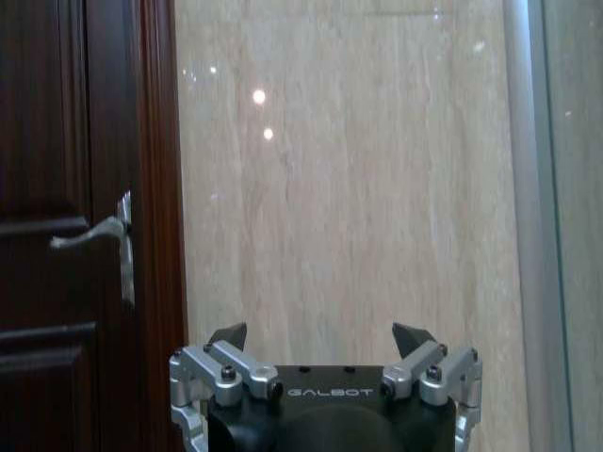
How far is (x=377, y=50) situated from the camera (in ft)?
1.533

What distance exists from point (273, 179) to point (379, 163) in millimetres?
161

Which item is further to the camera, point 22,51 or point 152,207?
point 22,51

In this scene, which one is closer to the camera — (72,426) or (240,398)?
(240,398)

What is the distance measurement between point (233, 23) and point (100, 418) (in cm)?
54.0

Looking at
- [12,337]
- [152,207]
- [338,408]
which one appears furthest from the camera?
[12,337]

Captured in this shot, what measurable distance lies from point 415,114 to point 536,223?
0.718ft

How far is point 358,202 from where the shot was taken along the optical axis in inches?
18.08

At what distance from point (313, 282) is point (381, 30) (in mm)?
309

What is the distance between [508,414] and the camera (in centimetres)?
46.6

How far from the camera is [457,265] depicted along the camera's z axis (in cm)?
46.8

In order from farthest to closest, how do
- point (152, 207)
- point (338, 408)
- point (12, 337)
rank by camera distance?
point (12, 337) → point (152, 207) → point (338, 408)

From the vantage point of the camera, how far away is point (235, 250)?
44.4 cm

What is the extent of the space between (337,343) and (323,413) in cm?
34.9

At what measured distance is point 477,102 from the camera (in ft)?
1.567

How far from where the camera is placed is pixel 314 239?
1.486ft

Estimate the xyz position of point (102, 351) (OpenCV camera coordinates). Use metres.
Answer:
(-0.352, 0.158, 0.518)

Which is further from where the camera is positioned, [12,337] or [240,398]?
[12,337]

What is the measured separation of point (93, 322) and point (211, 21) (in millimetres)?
426

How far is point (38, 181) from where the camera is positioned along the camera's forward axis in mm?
520

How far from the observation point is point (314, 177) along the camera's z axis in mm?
455

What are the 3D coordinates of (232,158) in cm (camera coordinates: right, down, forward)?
(-10.8, -7.9, 44.7)

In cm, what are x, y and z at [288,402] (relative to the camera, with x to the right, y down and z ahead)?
(-0.7, 5.2, 12.2)
